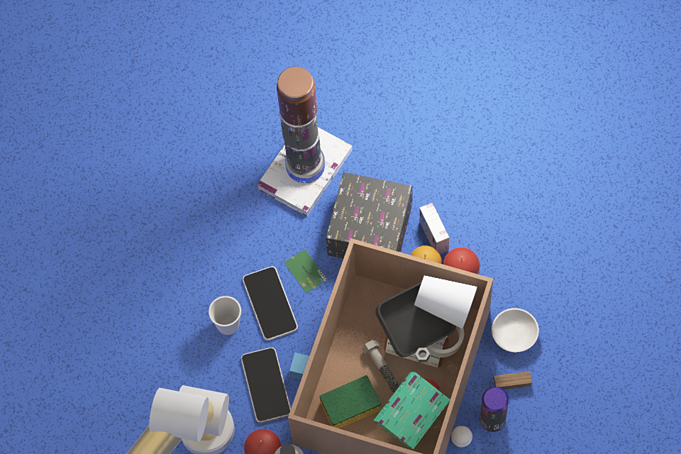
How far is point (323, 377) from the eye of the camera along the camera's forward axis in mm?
3983

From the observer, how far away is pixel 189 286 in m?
4.080

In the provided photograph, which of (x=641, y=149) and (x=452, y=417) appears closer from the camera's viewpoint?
(x=452, y=417)

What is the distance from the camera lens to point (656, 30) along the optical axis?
14.083 feet

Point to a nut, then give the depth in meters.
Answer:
[420, 352], 3.870 meters

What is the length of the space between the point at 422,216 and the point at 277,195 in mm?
319

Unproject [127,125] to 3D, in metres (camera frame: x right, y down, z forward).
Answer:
(-0.467, -0.223, 4.240)

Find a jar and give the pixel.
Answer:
(296,96)

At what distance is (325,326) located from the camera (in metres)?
3.869

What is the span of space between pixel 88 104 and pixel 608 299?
121.3 centimetres

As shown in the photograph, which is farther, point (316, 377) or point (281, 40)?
point (281, 40)

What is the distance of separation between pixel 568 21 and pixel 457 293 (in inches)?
31.64

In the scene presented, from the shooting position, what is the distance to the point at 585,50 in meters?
4.278

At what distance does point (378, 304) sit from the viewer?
389.6cm

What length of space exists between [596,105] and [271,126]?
0.712m

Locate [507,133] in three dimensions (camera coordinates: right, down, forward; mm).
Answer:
(363, -204, 4202)

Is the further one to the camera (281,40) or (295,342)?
(281,40)

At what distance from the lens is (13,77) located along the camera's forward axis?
4298mm

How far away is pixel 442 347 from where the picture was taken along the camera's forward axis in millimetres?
3931
